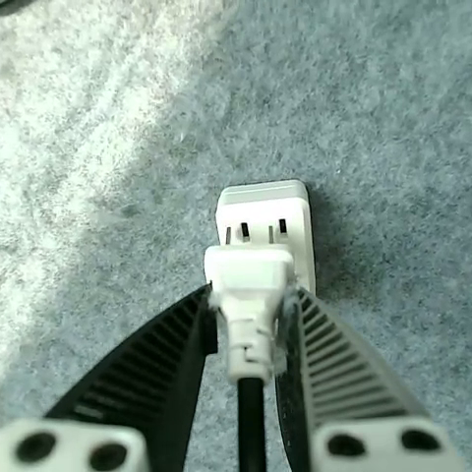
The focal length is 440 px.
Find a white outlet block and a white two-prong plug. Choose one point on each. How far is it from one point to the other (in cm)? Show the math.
White outlet block: at (263, 217), depth ≈ 14.1 cm
White two-prong plug: at (247, 281), depth ≈ 12.3 cm
Gap across the image ≈ 1.9 cm
Depth gap = 14.1 - 12.3 = 1.8 cm
Total distance = sqrt(gap across the image^2 + depth gap^2) = sqrt(1.9^2 + 1.8^2) = 2.6 cm
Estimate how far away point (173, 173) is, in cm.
15.3
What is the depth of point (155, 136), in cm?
14.7
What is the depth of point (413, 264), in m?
0.17
